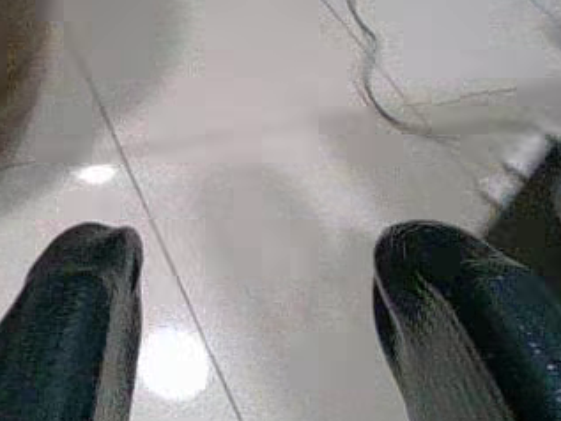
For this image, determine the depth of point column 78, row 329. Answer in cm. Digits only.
6.7
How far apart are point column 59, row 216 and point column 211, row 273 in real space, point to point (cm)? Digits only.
22.4
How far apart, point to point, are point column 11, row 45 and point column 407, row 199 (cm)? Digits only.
64.4
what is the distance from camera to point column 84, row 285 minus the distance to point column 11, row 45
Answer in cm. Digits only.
-75.5
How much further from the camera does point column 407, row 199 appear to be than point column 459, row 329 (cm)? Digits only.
109.2
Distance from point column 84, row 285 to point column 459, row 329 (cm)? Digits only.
3.8
